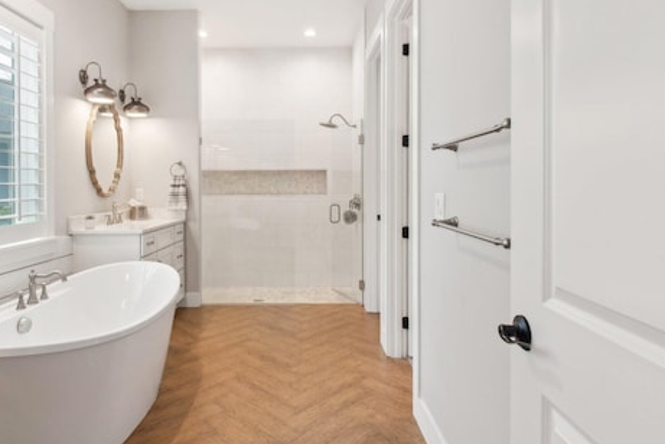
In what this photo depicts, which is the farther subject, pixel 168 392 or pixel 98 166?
pixel 98 166

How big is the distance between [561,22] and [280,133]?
13.6 feet

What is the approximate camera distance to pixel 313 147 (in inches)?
184

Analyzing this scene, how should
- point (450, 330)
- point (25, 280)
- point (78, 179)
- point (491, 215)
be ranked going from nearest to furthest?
point (491, 215), point (450, 330), point (25, 280), point (78, 179)

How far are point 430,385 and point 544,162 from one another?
148cm

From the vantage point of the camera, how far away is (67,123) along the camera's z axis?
8.83ft

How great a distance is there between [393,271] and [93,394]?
6.35ft

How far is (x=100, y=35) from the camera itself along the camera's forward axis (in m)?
3.06

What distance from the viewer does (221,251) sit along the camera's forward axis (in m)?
4.52

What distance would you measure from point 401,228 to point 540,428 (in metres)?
2.02

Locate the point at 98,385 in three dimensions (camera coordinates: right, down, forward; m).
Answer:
(-0.96, 0.67, 1.56)

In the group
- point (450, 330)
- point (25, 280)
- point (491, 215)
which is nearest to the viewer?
point (491, 215)

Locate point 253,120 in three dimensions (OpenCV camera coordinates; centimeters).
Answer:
(-99, -126, 460)

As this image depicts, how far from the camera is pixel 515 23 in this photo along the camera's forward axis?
83 centimetres

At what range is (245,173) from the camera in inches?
182

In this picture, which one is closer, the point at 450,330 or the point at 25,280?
the point at 450,330

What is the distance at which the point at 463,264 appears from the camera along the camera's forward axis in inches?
59.2

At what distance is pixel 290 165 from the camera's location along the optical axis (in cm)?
465

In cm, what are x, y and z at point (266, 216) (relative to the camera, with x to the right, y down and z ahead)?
(-81, -7, 461)

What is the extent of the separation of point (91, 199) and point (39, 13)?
1420 mm

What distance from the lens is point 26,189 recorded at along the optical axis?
2337mm

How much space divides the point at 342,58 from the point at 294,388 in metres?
3.80

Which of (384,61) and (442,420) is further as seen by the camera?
(384,61)
